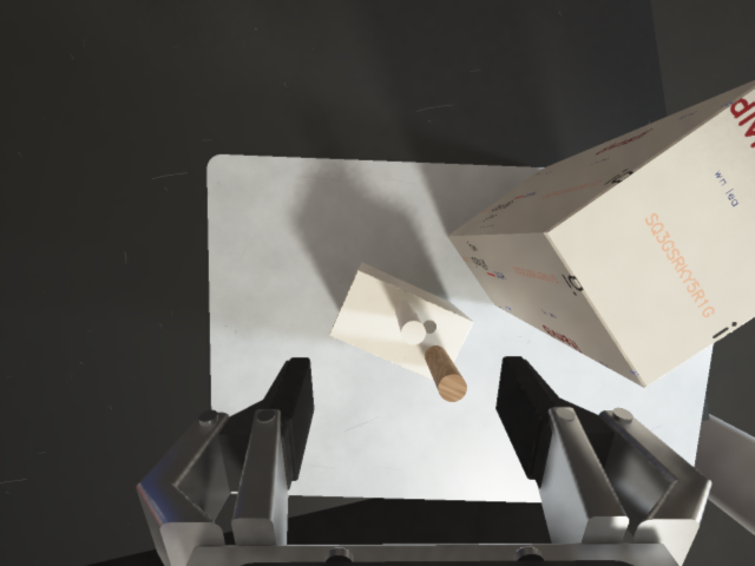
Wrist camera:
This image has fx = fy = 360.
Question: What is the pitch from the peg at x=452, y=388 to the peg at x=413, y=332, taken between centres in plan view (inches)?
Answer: roughly 1.6 inches

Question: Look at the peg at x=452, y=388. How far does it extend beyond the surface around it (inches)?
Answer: roughly 2.1 inches

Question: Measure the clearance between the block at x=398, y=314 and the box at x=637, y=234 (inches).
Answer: roughly 1.2 inches

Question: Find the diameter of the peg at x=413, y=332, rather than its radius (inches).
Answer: roughly 0.5 inches

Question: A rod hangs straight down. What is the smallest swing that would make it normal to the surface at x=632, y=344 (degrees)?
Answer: roughly 0°

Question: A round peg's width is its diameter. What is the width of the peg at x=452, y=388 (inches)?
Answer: roughly 0.6 inches

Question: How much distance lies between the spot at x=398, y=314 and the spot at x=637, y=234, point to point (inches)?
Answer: roughly 4.8 inches

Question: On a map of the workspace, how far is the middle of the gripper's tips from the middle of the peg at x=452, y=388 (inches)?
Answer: roughly 1.6 inches

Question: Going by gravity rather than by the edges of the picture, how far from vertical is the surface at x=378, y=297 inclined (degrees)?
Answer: roughly 90°

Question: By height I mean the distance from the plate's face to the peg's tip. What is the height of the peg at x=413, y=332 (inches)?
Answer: roughly 2.4 inches

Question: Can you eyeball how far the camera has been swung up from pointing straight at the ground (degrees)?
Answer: roughly 7°

